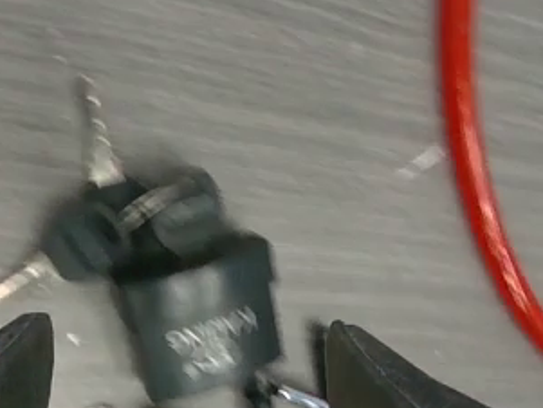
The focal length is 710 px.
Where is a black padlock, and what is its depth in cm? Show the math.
Pixel: (199, 315)
Endpoints: (134, 342), (271, 298)
Size in the image = √((271 − 134)² + (342 − 298)²) = 144 px
Actual size ≈ 5.1 cm
Distance = focal length × actual size / size in the image = 710 × 5.1 / 144 = 25.1 cm
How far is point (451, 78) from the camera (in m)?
0.29
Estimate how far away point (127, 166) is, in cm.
25.3
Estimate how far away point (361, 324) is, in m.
0.30
